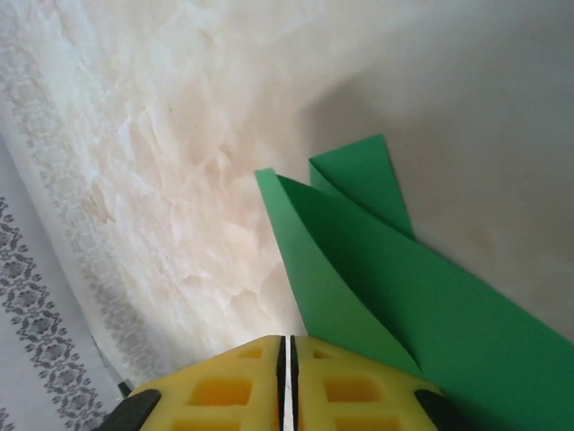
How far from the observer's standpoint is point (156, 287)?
0.621 ft

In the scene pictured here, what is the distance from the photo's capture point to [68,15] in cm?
13.9

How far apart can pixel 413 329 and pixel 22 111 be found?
387mm

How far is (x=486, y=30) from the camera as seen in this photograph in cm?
4.0

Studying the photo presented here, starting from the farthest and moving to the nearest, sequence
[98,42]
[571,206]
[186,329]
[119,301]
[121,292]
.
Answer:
[119,301] → [121,292] → [186,329] → [98,42] → [571,206]

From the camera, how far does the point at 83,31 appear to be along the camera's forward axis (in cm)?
13.3

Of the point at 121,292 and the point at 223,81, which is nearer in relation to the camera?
the point at 223,81

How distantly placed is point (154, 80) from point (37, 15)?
0.122m

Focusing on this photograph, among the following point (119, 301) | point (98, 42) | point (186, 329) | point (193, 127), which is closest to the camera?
point (193, 127)

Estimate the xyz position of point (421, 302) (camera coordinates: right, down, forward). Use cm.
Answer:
(2.3, 1.4, 6.0)

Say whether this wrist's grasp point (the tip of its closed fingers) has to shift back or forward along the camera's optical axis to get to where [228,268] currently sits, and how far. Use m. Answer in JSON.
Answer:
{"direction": "forward", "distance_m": 0.019}

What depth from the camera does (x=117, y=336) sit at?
0.390 meters

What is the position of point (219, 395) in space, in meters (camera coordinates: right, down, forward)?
(-0.014, 0.036, 0.071)

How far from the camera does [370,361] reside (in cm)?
7.4

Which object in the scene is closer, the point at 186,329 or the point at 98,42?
the point at 98,42

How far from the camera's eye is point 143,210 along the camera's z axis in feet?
0.513

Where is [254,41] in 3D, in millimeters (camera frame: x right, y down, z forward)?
(-6, -34, 67)

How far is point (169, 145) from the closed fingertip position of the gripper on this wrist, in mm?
73

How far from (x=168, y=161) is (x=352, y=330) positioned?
0.081m

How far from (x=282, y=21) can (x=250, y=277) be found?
0.068 m

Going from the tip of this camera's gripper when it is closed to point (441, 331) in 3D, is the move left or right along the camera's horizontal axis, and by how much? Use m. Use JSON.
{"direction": "right", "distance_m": 0.026}

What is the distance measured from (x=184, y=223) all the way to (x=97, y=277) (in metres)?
0.267

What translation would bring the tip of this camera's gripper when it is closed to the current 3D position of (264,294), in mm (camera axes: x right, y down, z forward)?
(-7, -14, 8)

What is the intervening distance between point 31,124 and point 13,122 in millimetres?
134

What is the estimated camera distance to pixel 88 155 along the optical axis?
0.197 meters

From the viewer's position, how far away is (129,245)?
0.199 m

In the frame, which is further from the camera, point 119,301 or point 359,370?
point 119,301
